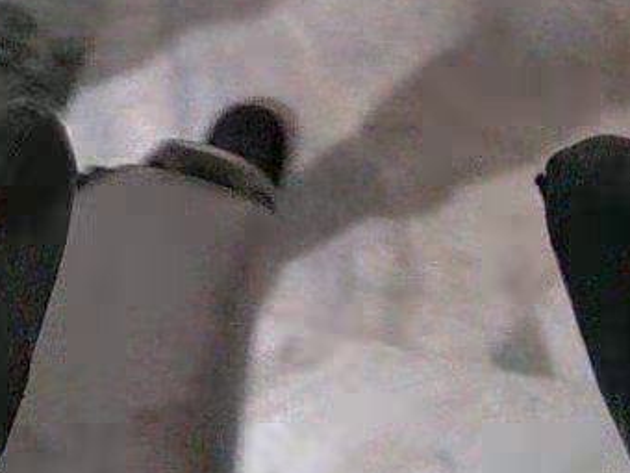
Query: camera to point (603, 21) distance pls
1. 382 mm 2. 866 mm 3. 576 mm
Result: 3
Query: Camera distance of point (249, 104)?
1. 581 mm 2. 1089 mm
Result: 1
Query: What distance is point (43, 65) from the camera at?
1. 567 mm 2. 1720 mm 3. 326 mm 4. 988 mm
Result: 1
